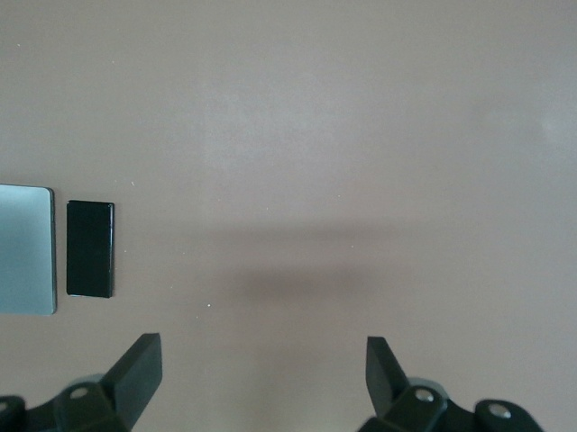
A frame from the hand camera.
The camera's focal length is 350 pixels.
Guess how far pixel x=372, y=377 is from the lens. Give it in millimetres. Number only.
139
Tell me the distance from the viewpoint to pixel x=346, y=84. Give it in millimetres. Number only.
543
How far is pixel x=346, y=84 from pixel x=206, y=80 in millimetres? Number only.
218
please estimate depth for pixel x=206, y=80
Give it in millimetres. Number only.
538
